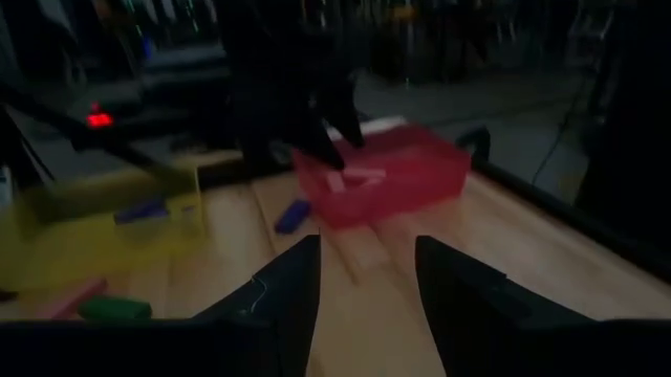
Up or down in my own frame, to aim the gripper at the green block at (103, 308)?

down

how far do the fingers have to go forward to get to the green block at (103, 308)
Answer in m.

0.204 m

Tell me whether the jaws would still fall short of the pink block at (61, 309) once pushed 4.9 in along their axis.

yes

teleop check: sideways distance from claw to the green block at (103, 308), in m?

left 0.269 m

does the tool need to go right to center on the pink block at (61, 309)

no

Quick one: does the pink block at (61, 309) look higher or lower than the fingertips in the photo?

lower

